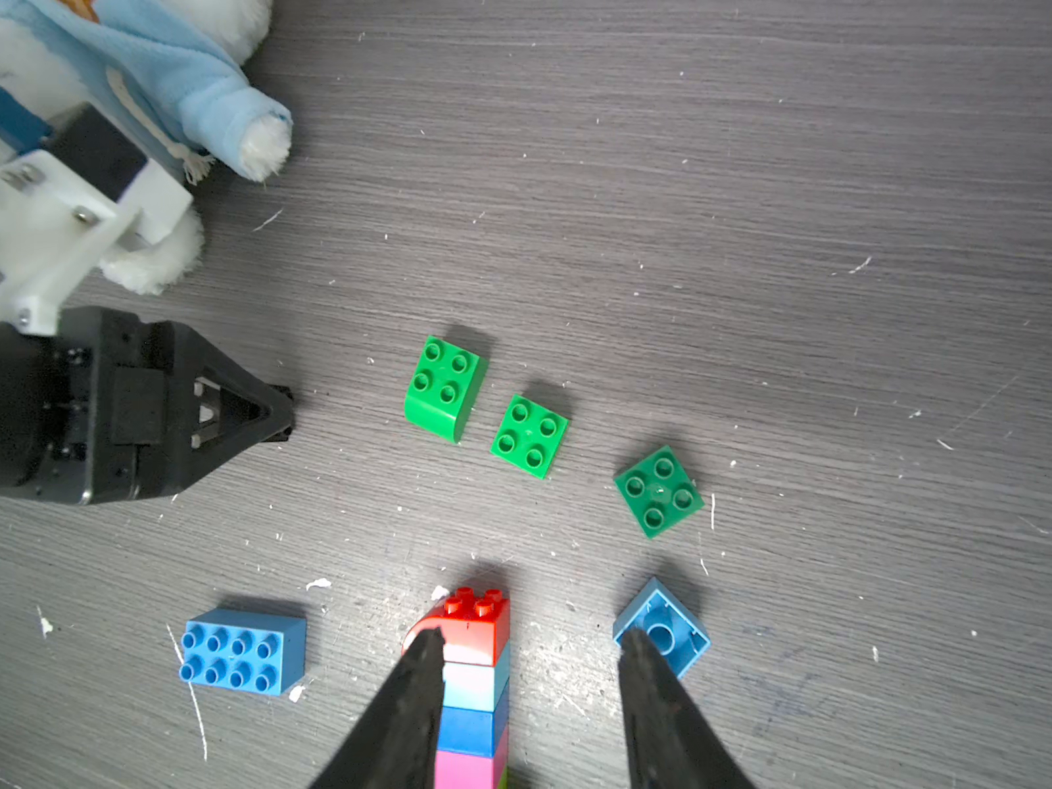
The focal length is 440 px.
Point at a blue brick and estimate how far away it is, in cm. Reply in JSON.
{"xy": [244, 650], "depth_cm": 24.3}
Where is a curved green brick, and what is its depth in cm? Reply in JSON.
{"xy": [446, 379], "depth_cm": 23.7}
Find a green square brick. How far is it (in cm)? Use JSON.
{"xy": [657, 488], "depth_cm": 21.4}
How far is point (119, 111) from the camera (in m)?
0.231
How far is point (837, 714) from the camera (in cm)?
20.9
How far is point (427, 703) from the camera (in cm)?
7.9
